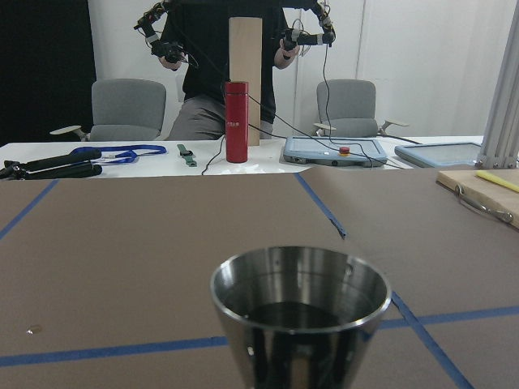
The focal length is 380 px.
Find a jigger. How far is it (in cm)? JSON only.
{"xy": [300, 309], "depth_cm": 19.7}
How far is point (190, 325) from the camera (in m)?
0.31
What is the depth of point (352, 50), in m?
2.51
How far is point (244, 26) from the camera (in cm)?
113.2
